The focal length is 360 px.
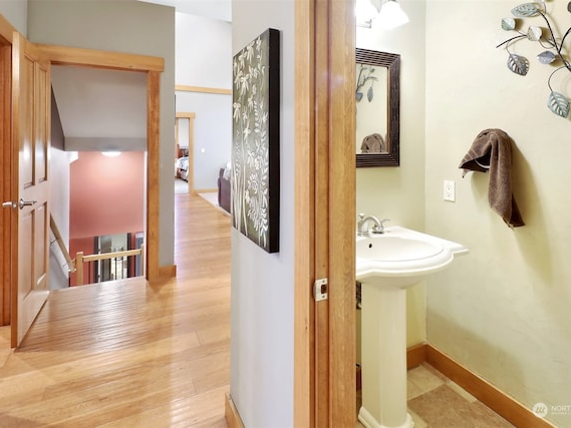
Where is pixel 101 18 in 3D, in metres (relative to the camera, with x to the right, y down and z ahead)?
(-1.51, -1.61, 2.94)

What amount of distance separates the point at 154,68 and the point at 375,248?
8.33 ft

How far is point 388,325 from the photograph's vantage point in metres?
1.57

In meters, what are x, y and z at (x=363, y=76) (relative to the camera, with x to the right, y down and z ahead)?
(0.40, -0.70, 1.82)

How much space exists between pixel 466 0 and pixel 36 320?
332 cm

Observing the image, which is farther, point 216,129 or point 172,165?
point 216,129

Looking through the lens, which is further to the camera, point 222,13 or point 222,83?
point 222,83

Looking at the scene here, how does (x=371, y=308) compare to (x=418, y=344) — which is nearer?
(x=371, y=308)

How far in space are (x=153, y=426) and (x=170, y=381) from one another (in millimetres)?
324

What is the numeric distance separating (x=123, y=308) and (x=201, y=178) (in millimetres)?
6393

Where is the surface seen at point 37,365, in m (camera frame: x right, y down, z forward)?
(-1.40, 0.86, 2.02)

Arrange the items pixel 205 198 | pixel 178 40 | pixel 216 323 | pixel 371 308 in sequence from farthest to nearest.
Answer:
pixel 205 198
pixel 178 40
pixel 216 323
pixel 371 308

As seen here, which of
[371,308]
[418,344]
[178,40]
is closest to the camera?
[371,308]

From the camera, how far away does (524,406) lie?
1.67 m

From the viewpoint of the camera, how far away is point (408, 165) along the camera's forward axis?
2.02 meters

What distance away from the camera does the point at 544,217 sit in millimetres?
1551

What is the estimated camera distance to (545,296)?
5.15 feet

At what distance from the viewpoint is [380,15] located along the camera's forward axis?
5.79 ft

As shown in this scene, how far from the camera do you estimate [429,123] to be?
203 cm

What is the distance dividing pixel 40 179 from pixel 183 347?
5.20 ft

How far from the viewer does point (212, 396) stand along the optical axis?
5.90ft

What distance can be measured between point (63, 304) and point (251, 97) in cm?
257

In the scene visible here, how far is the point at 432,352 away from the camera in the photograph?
214 cm
